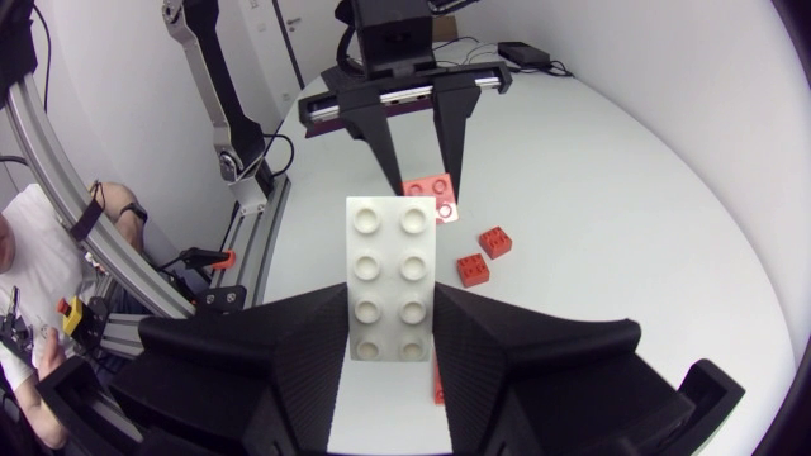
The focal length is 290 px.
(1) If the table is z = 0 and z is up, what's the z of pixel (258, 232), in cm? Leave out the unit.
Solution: 3.7
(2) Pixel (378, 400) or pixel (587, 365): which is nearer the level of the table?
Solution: pixel (378, 400)
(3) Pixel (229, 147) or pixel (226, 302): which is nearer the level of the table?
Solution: pixel (226, 302)
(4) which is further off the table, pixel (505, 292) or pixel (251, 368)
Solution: pixel (251, 368)
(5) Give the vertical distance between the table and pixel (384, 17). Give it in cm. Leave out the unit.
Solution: 29.3
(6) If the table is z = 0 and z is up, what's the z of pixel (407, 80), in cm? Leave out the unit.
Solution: 24.3
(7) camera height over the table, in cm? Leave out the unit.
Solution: 30.6
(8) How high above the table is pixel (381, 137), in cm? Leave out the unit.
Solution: 21.7
